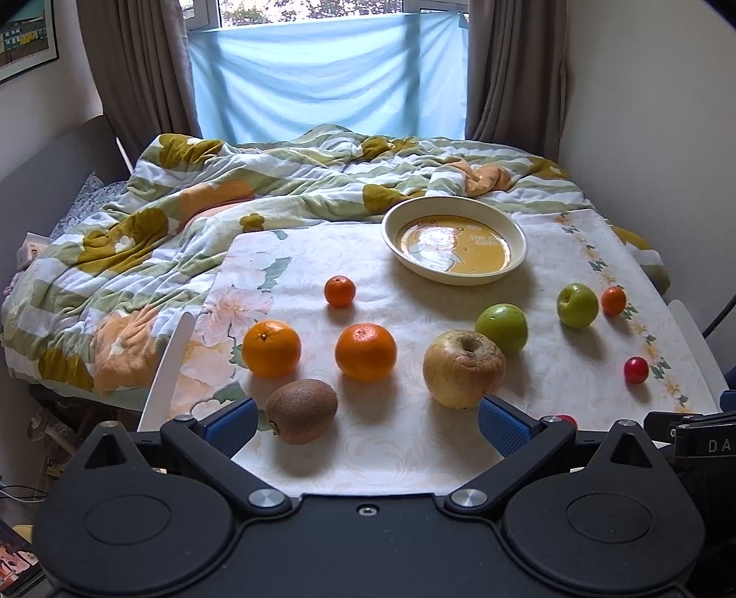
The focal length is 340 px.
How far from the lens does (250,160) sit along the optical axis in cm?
91.5

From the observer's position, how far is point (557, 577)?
36 millimetres

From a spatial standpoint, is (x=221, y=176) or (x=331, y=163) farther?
(x=331, y=163)

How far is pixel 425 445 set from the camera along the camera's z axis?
277 mm

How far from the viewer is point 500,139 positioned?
4.436 feet

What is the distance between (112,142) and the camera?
112.2 centimetres

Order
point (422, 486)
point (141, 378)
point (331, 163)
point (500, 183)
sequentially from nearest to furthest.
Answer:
point (422, 486), point (141, 378), point (500, 183), point (331, 163)

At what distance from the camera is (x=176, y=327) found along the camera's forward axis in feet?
1.070

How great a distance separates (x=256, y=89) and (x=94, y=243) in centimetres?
105.6

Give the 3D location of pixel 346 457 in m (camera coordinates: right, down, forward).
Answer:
(-0.018, 0.114, 0.273)

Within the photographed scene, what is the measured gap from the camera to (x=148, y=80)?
98.1cm

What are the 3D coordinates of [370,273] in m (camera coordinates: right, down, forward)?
(0.003, -0.061, 0.432)

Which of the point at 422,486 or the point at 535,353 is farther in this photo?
the point at 535,353

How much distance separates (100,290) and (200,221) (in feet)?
1.116

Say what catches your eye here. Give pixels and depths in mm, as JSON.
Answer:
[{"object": "rumpled floral duvet", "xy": [184, 207], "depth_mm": 875}, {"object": "small mandarin", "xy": [339, 291], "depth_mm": 379}, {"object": "wrinkled yellow apple", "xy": [463, 368], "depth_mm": 260}, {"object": "cream plate", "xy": [454, 274], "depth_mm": 372}, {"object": "kiwi", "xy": [301, 411], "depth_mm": 265}]

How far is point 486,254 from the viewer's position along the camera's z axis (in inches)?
17.47

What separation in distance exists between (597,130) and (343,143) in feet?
3.277

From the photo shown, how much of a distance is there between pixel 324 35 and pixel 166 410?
158.7 centimetres
